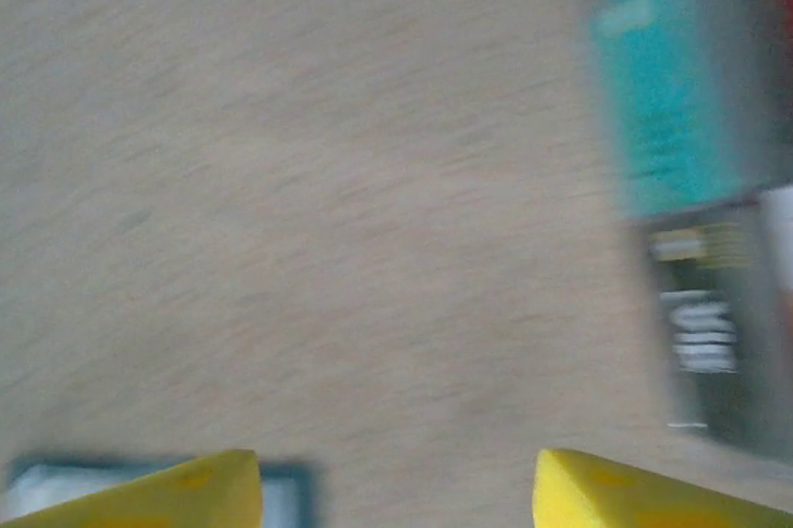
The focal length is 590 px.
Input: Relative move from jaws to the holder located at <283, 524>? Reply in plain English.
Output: 0.048 m to the left, 0.147 m down and 0.111 m forward, relative to the hand.
